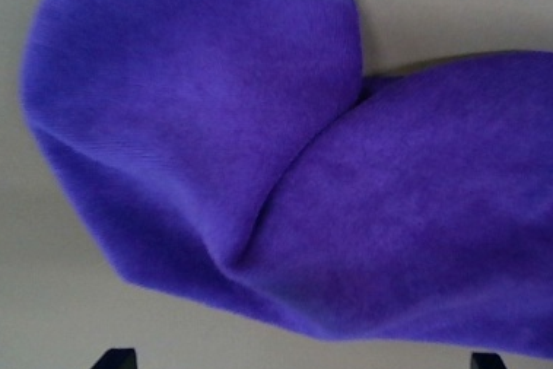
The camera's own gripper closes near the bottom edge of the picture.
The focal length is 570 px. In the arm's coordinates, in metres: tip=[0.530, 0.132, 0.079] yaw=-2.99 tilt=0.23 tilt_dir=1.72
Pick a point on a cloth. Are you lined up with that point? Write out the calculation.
Cloth: at (415, 200)
Where the gripper would land: (316, 268)
Gap right in the picture ≈ 0.038 m
Gap up in the picture ≈ 0.024 m
Picture right, in the arm's axes = (cos(yaw), sin(yaw)) = (cos(-2.99), sin(-2.99)) = (-0.989, -0.151)
Picture up, in the arm's axes = (-sin(yaw), cos(yaw)) = (0.151, -0.989)
Move = gap right · picture right + gap up · picture up = 0.038 · (-0.989, -0.151) + 0.024 · (0.151, -0.989) = (-0.034, -0.029) m
New position = tip + move = (0.530, 0.132) + (-0.034, -0.029) = (0.496, 0.103) m
Distance to move = √((-0.034)² + (-0.029)²) = 0.045 m
Lined up (within 0.02 m)? 0.045 ≥ 0.02, so no
